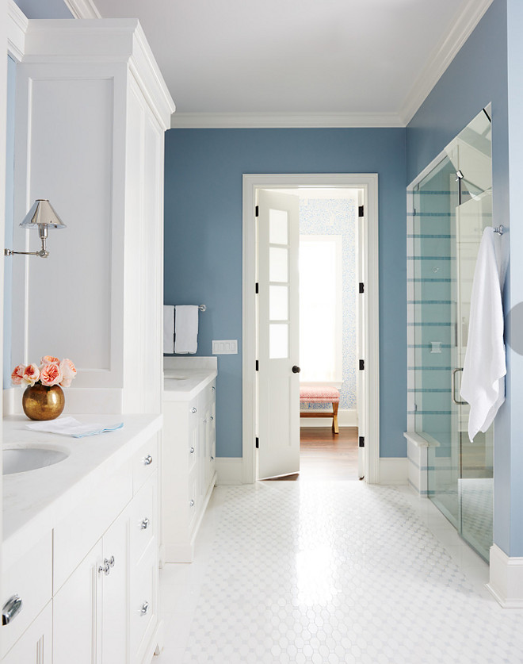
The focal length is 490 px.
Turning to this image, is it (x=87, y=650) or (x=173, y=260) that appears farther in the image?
(x=173, y=260)

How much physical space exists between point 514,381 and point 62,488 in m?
1.84

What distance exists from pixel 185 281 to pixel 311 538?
2.06 m

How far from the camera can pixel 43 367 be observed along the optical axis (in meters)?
1.55

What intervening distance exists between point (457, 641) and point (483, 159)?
2085 mm

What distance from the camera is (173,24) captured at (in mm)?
2602

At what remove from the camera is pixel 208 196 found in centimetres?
379

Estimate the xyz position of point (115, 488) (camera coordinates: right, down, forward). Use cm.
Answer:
(-39, 41, 129)

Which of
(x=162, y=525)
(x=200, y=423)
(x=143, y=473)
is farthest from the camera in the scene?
(x=200, y=423)

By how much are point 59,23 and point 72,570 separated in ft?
5.67

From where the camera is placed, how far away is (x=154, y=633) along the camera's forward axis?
5.61ft

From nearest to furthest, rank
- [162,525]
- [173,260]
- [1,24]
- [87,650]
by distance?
[1,24] → [87,650] → [162,525] → [173,260]

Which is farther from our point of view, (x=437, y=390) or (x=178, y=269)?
(x=178, y=269)

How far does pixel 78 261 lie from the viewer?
5.66 ft

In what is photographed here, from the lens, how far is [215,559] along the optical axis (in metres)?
2.54

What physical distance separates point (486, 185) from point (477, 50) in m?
0.68

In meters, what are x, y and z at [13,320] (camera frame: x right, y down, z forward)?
(-0.87, -0.04, 1.71)

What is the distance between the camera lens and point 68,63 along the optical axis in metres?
1.72

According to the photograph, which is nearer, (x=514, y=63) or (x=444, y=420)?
(x=514, y=63)

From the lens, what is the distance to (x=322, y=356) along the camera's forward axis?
579 centimetres

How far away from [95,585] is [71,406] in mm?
752

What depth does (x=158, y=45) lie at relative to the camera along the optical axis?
2.81 meters

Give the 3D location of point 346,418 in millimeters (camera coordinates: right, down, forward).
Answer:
(1000, 1014, 5738)
